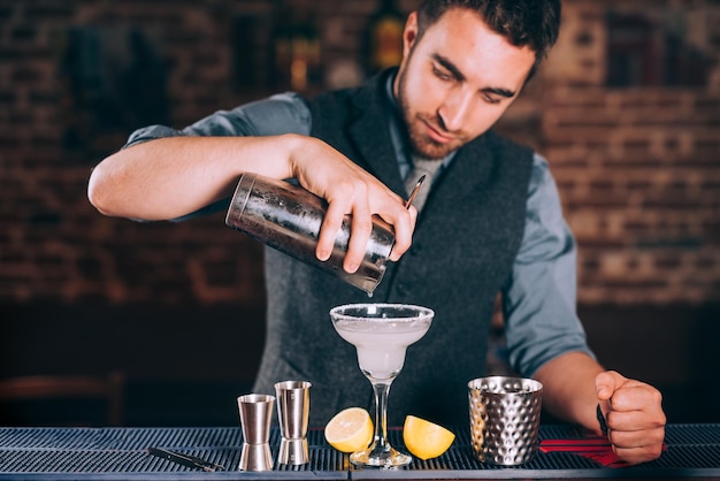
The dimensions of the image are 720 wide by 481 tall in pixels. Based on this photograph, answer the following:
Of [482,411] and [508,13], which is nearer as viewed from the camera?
[482,411]

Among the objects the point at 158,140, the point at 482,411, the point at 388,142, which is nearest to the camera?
the point at 482,411

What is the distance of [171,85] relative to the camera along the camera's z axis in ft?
12.1

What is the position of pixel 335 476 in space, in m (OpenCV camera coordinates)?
(-0.04, 0.36, 1.18)

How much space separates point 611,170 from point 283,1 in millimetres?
1739

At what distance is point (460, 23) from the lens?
1.67 meters

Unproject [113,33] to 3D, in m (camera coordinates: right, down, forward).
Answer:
(-1.16, -0.97, 3.64)

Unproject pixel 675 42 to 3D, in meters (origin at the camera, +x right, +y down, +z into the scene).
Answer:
(1.49, -0.93, 3.65)

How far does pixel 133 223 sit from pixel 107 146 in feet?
1.29

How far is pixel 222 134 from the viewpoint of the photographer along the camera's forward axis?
1.66m

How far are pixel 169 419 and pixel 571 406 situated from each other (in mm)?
2432

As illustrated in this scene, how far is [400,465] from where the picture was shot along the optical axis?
1.22 meters

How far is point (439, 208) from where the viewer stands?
182 centimetres

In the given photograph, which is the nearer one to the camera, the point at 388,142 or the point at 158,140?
the point at 158,140

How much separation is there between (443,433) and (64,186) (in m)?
2.95

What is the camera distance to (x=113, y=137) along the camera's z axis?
3.69 meters

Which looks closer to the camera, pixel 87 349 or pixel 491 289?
pixel 491 289

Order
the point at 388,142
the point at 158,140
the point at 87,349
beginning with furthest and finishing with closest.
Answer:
the point at 87,349, the point at 388,142, the point at 158,140

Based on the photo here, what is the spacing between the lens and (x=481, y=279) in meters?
1.84

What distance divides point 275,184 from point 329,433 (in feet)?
1.39

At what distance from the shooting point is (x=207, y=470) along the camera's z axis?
120cm

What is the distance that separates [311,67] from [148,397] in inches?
67.4

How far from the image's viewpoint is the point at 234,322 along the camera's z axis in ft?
12.0
